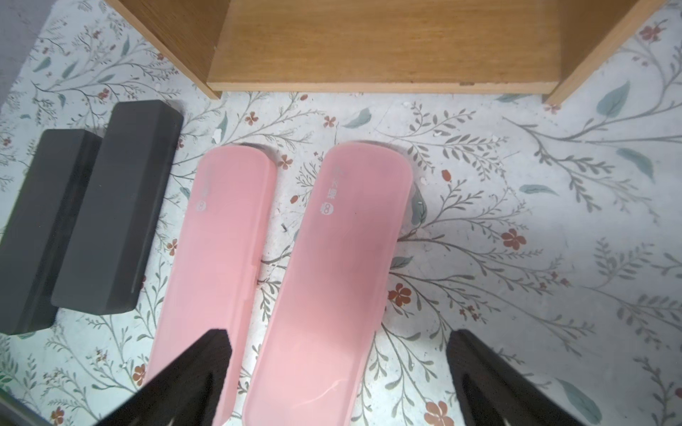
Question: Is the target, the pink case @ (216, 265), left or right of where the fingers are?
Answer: Left.

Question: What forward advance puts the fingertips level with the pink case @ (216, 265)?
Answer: 0.100 m from the fingertips.

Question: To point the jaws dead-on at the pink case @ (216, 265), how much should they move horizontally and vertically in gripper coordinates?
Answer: It's 0.105 m left and 0.042 m down in the gripper's frame.

